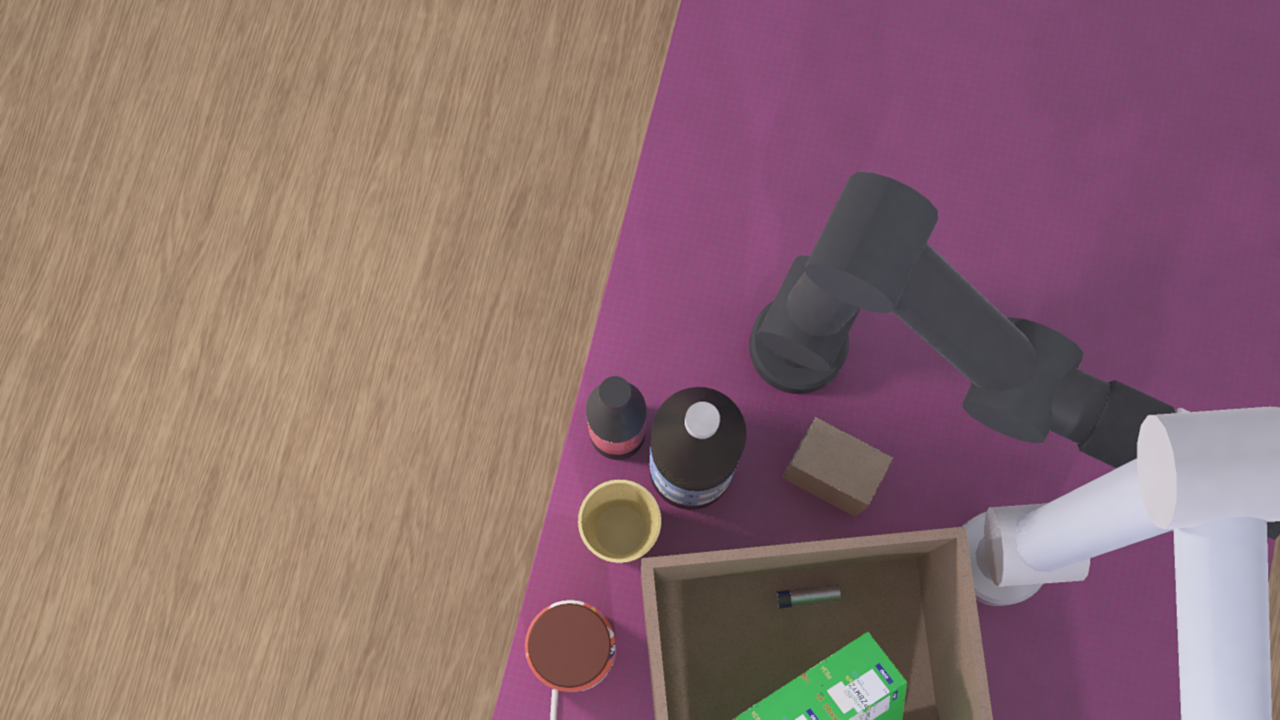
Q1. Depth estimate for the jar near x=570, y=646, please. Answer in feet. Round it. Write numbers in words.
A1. five feet

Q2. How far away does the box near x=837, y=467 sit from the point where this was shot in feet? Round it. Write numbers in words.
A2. five feet

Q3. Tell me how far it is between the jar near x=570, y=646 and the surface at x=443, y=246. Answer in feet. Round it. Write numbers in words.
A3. four feet

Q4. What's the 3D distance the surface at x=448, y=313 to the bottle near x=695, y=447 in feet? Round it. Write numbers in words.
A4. four feet

